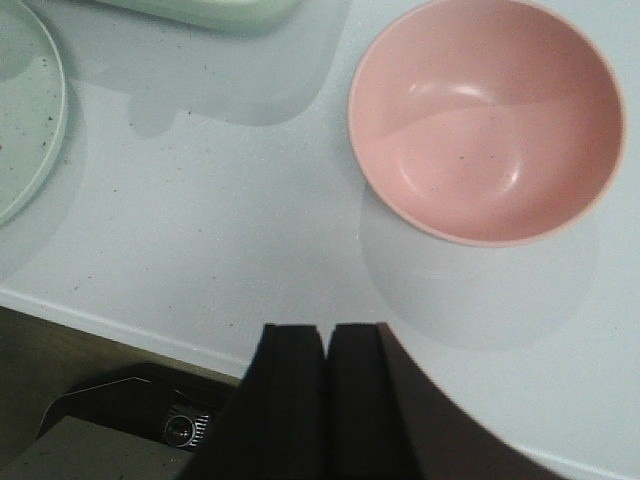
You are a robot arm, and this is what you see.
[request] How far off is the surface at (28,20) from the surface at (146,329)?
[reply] About 8.3 in apart.
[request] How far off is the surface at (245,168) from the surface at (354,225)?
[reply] About 3.0 in apart.
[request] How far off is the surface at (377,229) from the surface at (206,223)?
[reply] About 4.0 in apart.
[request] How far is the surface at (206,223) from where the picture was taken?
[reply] The surface at (206,223) sits about 11.6 in away.
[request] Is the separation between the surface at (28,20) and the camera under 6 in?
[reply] No.
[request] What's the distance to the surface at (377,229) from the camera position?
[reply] It's about 11.4 in away.
